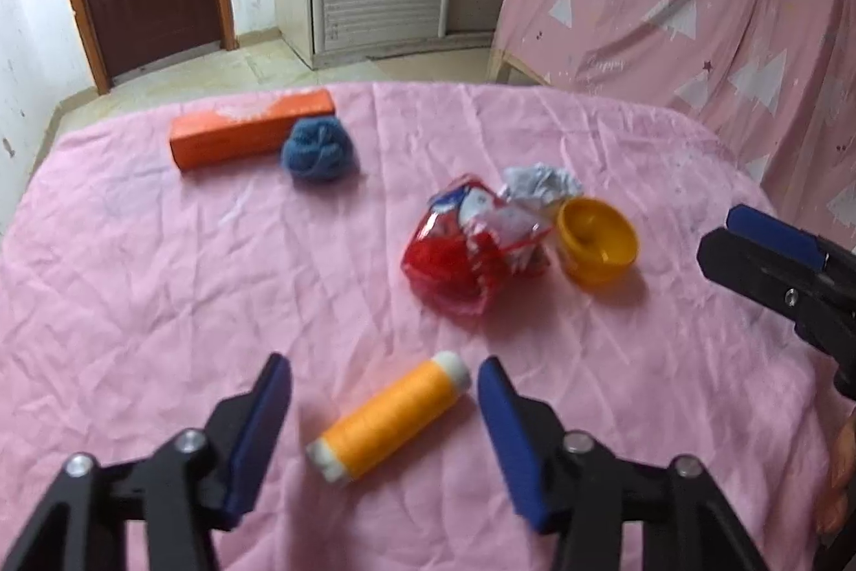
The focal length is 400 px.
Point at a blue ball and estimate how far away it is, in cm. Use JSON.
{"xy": [318, 153], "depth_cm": 18.0}
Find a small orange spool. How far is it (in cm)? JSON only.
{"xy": [400, 412], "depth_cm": 11.7}
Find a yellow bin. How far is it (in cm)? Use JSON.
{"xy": [598, 243], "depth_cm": 17.4}
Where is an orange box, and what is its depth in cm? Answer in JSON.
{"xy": [206, 138], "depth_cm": 18.7}
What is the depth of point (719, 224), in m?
0.200
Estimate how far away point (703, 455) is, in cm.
11.4
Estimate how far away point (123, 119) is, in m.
0.222
